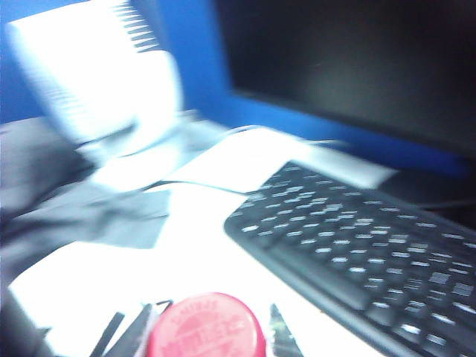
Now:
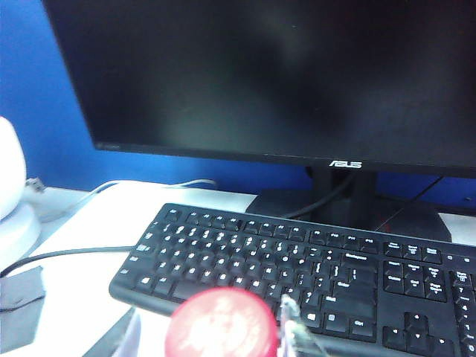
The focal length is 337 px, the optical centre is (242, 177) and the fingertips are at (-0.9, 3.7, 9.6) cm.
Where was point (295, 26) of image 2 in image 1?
out of view
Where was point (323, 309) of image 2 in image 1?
[429, 326]
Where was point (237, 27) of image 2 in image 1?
out of view
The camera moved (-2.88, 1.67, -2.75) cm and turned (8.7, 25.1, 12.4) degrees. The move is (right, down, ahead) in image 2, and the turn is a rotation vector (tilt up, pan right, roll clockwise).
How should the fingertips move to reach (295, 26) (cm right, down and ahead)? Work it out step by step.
In image 1: out of view, so can't triangulate
Depth by eye ≈ 28.5 cm
Right of the camera = (x - centre x) × depth / focal length = (295 - 242) × 28.5 / 337 = 4.5 cm
Down from the camera = (y - centre y) × depth / focal length = (26 - 177) × 28.5 / 337 = -12.8 cm
From the fingertips = (right, down, depth) - fingertips = (4.5, -12.8, 28.5) - (-0.9, 3.7, 9.6) = (5.4, -16.5, 18.9) cm
Between the fingers? no
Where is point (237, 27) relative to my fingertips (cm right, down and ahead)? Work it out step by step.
In image 1: out of view, so can't triangulate
Depth by eye ≈ 29.7 cm
Right of the camera = (x - centre x) × depth / focal length = (237 - 242) × 29.7 / 337 = -0.4 cm
Down from the camera = (y - centre y) × depth / focal length = (27 - 177) × 29.7 / 337 = -13.2 cm
From the fingertips = (right, down, depth) - fingertips = (-0.4, -13.2, 29.7) - (-0.9, 3.7, 9.6) = (0.5, -16.9, 20.1) cm
Between the fingers? no
